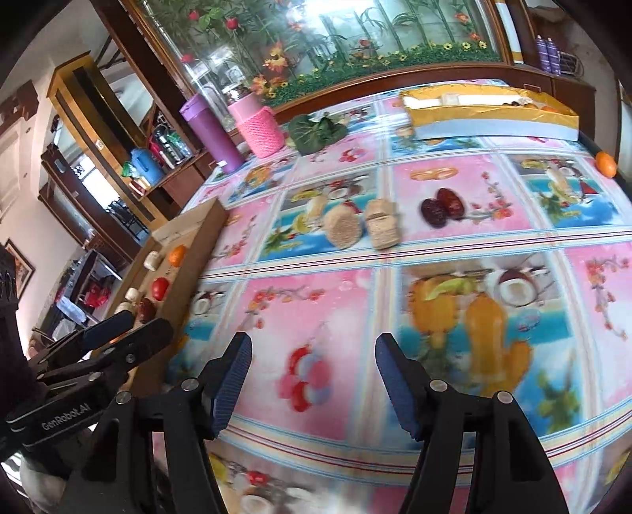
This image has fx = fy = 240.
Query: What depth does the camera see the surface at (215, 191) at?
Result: ~19.3 inches
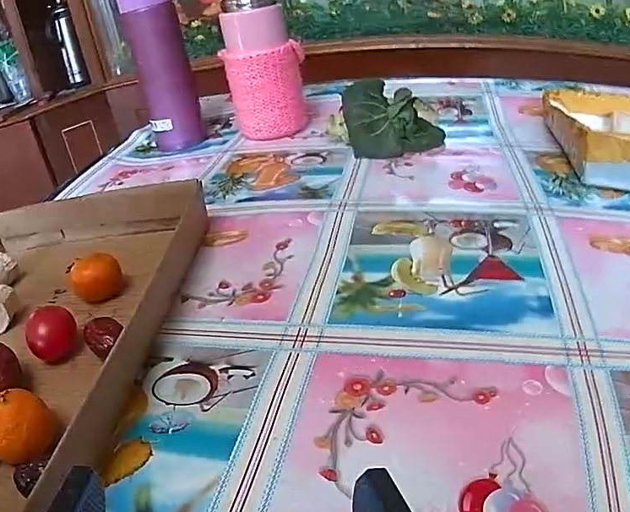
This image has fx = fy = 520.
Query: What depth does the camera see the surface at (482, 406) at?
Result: ~8.2 inches
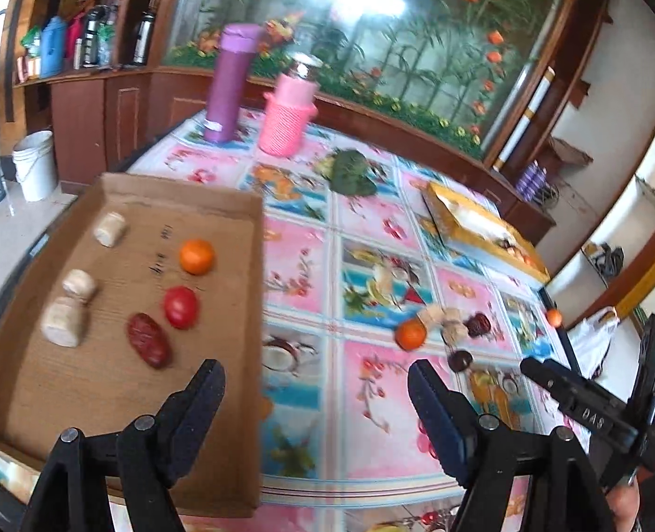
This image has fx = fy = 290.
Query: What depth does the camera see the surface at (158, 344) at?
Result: ~6.5 inches
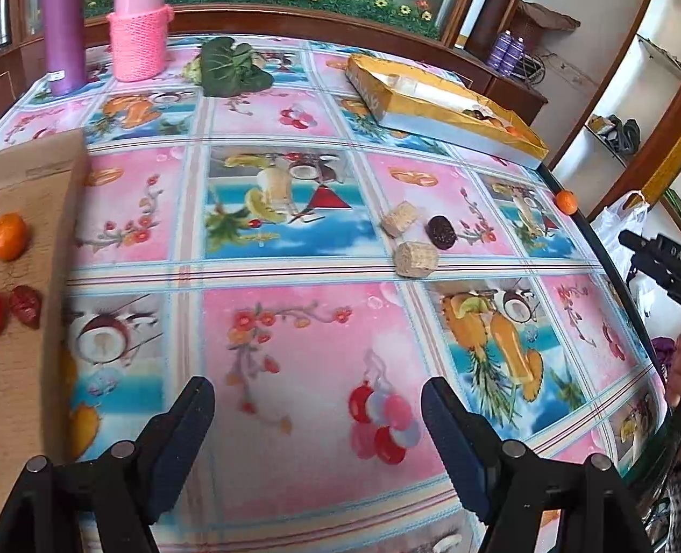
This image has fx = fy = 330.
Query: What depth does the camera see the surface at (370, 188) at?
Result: ~10.9 inches
